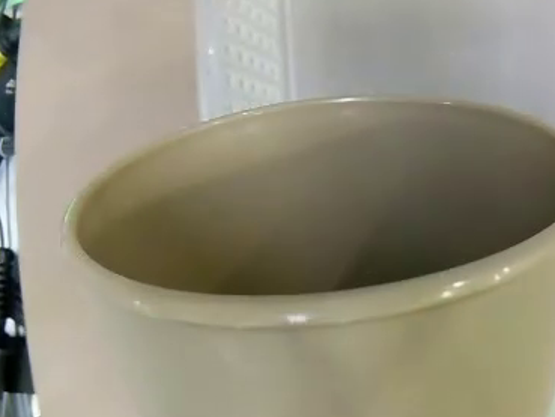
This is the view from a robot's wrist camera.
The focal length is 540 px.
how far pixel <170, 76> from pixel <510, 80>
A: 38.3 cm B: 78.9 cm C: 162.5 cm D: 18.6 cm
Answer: D
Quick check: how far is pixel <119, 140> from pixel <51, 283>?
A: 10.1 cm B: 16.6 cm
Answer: A
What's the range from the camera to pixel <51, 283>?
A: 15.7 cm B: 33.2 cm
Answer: B
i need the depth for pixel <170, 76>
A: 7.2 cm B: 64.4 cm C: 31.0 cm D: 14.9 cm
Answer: C
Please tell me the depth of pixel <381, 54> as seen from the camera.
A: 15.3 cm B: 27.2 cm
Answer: B
